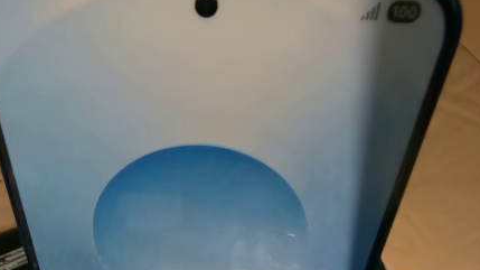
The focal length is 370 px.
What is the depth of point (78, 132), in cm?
6.8
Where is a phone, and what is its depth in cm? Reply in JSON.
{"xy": [209, 104], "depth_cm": 6.6}
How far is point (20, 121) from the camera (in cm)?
6.7
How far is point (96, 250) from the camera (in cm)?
8.0
